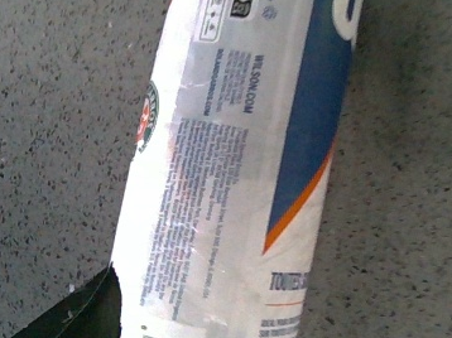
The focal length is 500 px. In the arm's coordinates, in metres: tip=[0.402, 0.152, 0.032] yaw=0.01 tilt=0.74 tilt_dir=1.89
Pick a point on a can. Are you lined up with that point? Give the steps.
Can: at (227, 179)
Spot straight below the gripper: (370, 272)
Offset right in the picture ≈ -0.037 m
Offset up in the picture ≈ 0.028 m
Picture right, in the arm's axes = (cos(yaw), sin(yaw)) = (cos(0.01), sin(0.01)) = (1.000, 0.010)
Picture up, in the arm's axes = (-sin(yaw), cos(yaw)) = (-0.010, 1.000)
Move = offset right × picture right + offset up × picture up = -0.037 × (1.000, 0.010) + 0.028 × (-0.010, 1.000) = (-0.037, 0.028) m
Target = tip + move = (0.402, 0.152) + (-0.037, 0.028) = (0.365, 0.180) m
Length of the move = √((-0.037)² + 0.028²) = 0.046 m
Lined up (within 0.02 m)? 0.046 ≥ 0.02, so no
